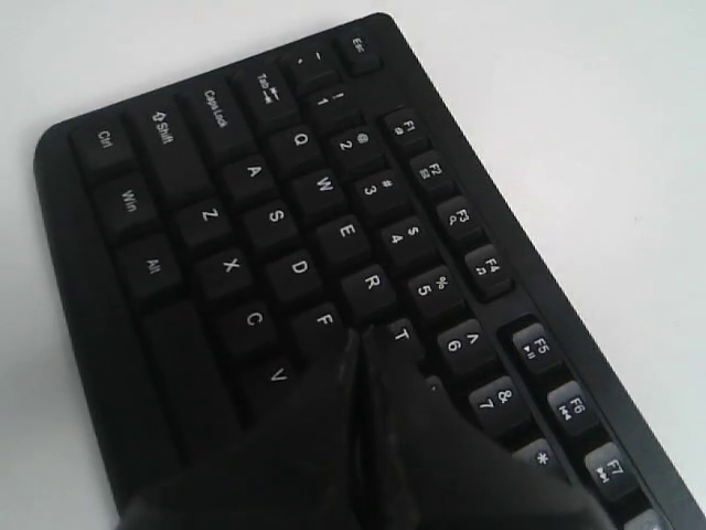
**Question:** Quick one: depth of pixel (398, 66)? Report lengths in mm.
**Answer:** About 202 mm.

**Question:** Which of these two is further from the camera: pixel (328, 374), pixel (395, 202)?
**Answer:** Pixel (395, 202).

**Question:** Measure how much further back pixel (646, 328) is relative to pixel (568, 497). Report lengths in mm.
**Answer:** About 138 mm.

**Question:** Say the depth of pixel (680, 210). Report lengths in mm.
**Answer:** About 212 mm.

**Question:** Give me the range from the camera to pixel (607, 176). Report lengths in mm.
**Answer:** About 216 mm.

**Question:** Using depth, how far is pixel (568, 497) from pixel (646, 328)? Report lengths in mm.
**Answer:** About 161 mm.

